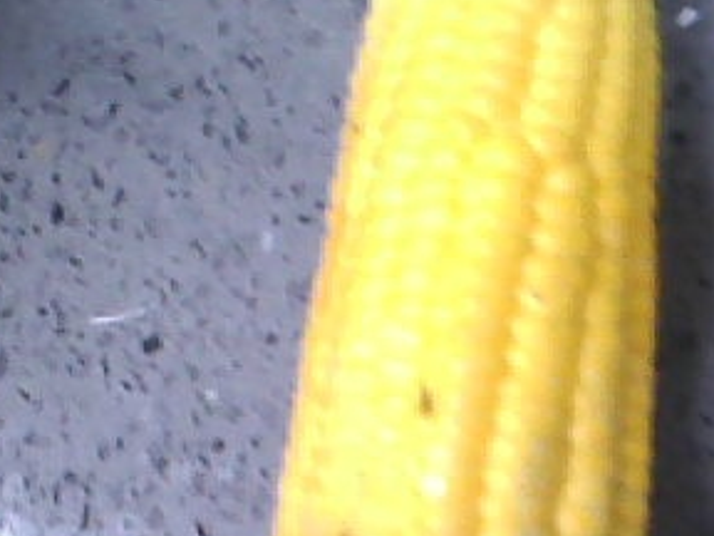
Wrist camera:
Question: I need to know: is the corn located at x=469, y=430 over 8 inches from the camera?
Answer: no

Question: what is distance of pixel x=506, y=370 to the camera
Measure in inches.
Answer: 5.5 inches

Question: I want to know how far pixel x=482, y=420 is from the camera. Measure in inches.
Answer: 5.5 inches

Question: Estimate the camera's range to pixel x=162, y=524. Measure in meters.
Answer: 0.194 meters

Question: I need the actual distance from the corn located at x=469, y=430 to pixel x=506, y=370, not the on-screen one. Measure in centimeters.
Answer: 0.8 centimeters

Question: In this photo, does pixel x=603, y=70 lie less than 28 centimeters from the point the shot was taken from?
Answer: yes

